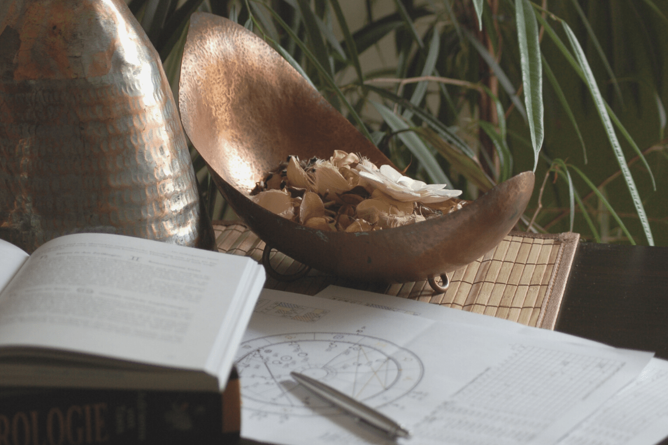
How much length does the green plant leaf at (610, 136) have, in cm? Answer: I'd put the green plant leaf at (610, 136) at 27.1cm.
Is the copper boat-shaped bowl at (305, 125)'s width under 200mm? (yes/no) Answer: yes
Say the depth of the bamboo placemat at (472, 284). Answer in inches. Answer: It's about 38.6in away.
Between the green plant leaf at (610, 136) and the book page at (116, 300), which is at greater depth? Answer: The green plant leaf is the farther one.
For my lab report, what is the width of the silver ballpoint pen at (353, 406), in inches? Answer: My estimate is 0.5in.
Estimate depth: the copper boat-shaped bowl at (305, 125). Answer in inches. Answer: 44.9in from the camera.
